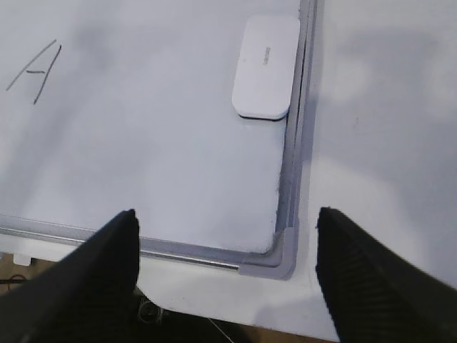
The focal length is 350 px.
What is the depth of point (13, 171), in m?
0.391
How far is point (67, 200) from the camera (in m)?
0.367
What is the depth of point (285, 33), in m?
0.385
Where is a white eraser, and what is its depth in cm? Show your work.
Position in the image: (264, 78)
Endpoints: (238, 62), (293, 70)
Apparent size = √((293 − 238)² + (70 − 62)²) = 56 px
Actual size ≈ 5.9 cm
Distance from the camera = focal length × actual size / apparent size = 350 × 5.9 / 56 = 36.9 cm
